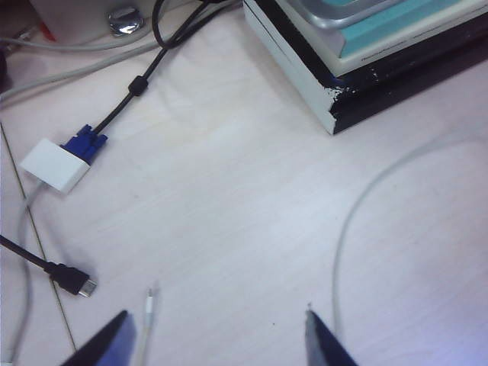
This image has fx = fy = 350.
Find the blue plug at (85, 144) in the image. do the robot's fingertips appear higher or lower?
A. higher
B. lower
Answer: B.
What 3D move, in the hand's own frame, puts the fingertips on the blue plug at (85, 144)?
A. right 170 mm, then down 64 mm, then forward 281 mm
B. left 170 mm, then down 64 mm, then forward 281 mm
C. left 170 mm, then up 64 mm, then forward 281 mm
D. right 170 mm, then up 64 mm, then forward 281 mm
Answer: B.
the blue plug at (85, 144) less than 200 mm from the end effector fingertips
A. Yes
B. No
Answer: B.
